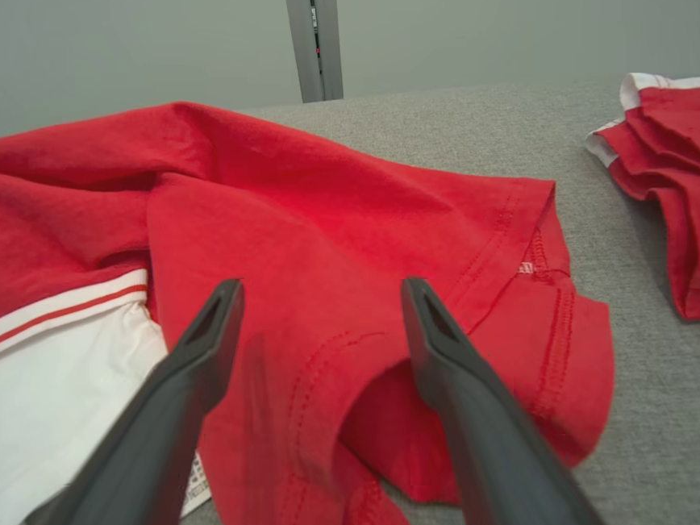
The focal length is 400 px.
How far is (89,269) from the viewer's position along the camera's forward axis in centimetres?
17.3

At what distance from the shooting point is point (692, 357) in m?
0.151

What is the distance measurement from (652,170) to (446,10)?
422 millimetres

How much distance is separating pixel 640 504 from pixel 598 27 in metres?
0.573

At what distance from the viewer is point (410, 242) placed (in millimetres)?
172

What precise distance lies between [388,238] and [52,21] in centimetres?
67.0

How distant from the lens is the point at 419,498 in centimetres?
12.0

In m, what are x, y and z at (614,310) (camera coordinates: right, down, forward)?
(0.104, 0.019, 0.165)

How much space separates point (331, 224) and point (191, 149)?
0.076m

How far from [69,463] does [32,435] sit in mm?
22

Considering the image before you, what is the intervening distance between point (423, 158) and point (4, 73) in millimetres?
728

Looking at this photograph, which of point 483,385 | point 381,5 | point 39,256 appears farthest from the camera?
point 381,5

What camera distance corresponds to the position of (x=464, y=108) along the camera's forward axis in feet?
1.020

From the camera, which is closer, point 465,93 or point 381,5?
point 465,93

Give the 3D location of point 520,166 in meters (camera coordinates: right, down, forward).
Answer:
(0.099, -0.056, 0.240)

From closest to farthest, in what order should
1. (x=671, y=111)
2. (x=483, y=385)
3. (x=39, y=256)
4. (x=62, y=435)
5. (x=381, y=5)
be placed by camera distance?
(x=483, y=385) → (x=62, y=435) → (x=39, y=256) → (x=671, y=111) → (x=381, y=5)

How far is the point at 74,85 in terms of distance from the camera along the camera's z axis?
59.4 centimetres

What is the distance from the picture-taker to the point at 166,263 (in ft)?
0.497

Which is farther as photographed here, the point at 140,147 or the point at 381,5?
the point at 381,5

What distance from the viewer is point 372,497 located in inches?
4.51

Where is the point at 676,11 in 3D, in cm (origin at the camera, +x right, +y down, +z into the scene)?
(39.0, -30.0, 48.5)

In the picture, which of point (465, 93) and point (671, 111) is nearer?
point (671, 111)

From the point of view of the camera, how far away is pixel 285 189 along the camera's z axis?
0.187 metres
